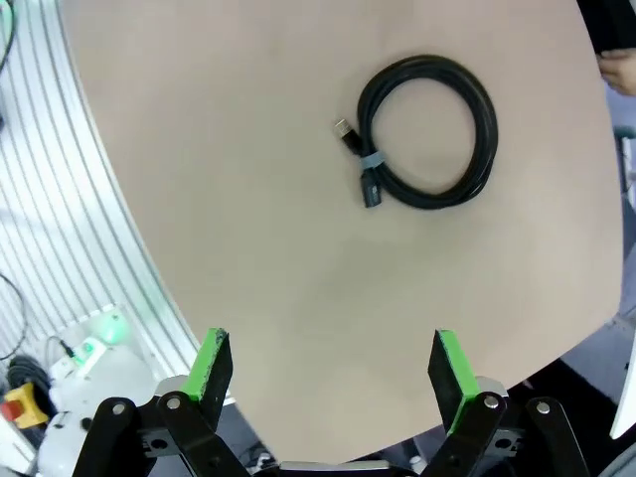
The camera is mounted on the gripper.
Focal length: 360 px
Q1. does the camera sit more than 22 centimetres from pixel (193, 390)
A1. No

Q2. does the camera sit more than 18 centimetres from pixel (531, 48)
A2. Yes

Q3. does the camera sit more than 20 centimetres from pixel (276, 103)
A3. Yes

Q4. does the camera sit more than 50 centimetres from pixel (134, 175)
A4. No

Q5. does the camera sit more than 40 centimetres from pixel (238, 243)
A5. No

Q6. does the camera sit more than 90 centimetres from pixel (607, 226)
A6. No

